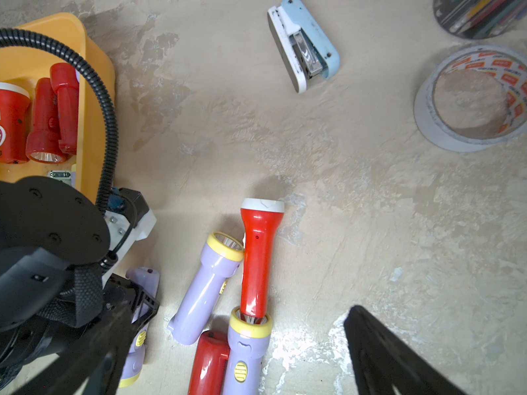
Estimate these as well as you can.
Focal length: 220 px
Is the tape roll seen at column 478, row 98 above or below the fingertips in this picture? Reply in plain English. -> The tape roll seen at column 478, row 98 appears above the fingertips in the picture.
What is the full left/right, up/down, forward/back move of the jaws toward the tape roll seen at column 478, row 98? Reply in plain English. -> 0.246 m right, 0.069 m up and 0.187 m forward to reach the tape roll seen at column 478, row 98.
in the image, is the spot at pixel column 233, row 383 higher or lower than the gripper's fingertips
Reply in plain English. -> The spot at pixel column 233, row 383 is lower in the image.
